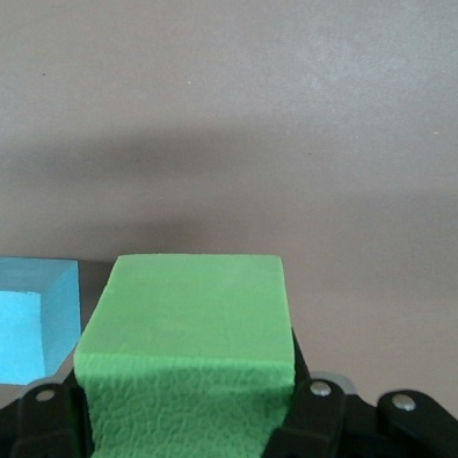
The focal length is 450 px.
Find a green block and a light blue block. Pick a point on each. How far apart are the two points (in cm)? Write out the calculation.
Green block: at (188, 324), depth ≈ 12.6 cm
Light blue block: at (4, 331), depth ≈ 25.9 cm
Offset across the image ≈ 12.7 cm
Depth offset = 25.9 − 12.6 = 13.3 cm
Distance = √(offset across the image² + depth offset²) = √(12.7² + 13.3²) = 18.4 cm
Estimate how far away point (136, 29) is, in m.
0.283
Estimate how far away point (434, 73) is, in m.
0.276
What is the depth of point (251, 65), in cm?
28.2
